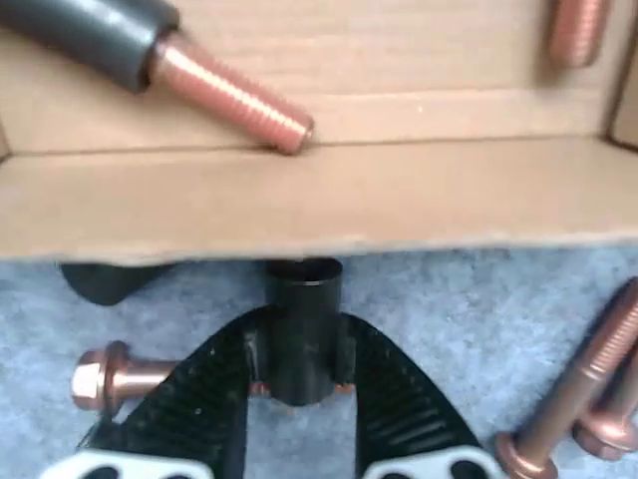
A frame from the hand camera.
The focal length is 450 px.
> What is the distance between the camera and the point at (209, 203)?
7.0 cm
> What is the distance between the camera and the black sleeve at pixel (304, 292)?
10.1 cm
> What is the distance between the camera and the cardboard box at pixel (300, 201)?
7.0 cm
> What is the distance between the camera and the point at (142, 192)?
7.5 cm
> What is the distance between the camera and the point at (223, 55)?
9.0 cm
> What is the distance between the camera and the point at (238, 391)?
9.4 cm
